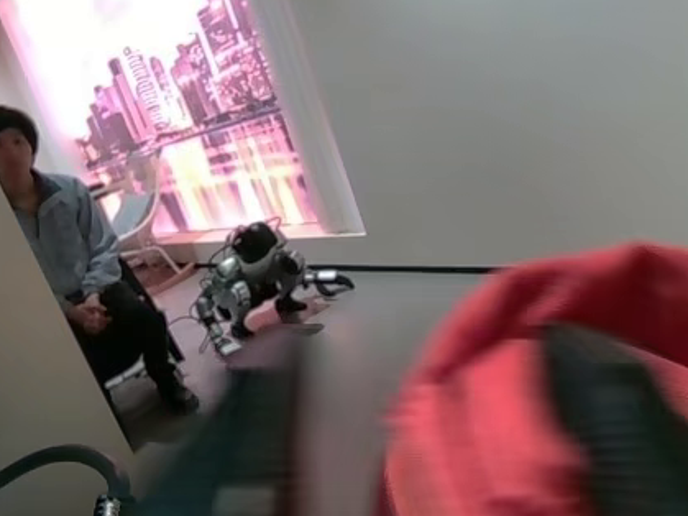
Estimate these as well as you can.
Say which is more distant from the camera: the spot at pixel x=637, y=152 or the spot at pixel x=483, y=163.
spot at pixel x=483, y=163

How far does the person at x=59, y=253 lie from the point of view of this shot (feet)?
6.9

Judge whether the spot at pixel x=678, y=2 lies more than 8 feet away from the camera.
no

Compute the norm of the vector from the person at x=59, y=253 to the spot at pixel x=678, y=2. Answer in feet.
6.4

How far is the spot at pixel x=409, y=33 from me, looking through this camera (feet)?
7.6

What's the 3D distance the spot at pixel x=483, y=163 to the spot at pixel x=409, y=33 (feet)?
1.7

